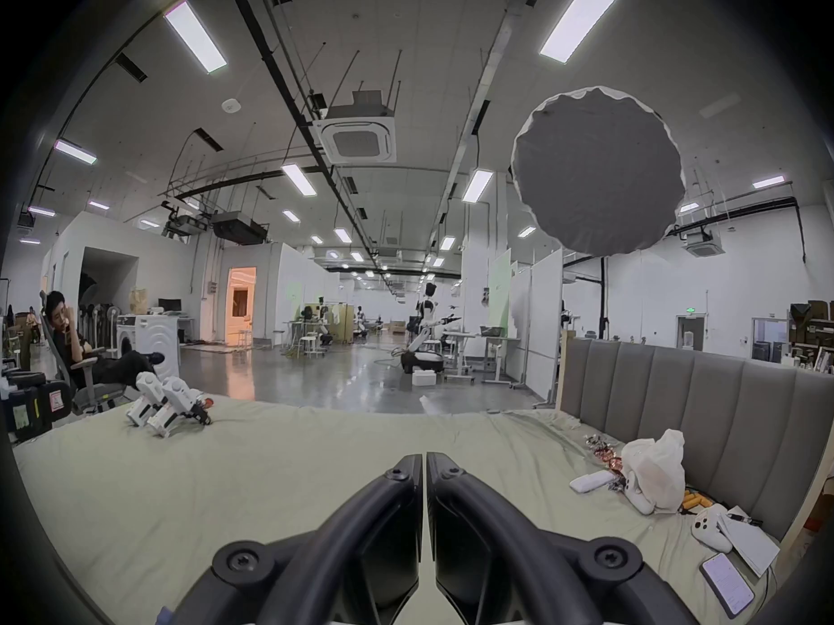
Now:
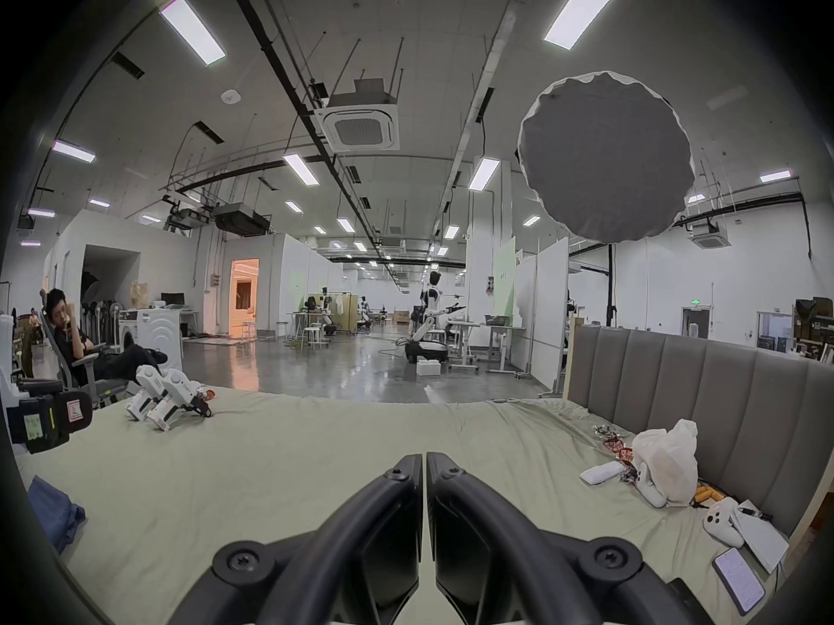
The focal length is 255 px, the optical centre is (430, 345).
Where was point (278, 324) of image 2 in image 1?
[274, 332]
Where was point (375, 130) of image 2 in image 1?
[372, 142]
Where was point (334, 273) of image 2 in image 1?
[330, 283]
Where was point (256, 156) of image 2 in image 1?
[255, 165]
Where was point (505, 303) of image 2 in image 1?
[500, 314]
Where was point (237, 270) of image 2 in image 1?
[234, 278]
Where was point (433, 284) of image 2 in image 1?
[428, 295]
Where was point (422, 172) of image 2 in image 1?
[419, 184]
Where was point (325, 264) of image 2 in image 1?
[322, 273]
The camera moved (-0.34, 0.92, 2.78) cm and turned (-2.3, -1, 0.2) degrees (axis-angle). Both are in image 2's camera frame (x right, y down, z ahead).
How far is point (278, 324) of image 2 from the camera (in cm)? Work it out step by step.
Match in image 1: (274, 332)
Lens distortion: too large to triangulate
Depth ≈ 598.5 cm
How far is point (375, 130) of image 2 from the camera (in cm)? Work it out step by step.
Match in image 1: (372, 142)
Lens distortion: too large to triangulate
Depth ≈ 252.7 cm
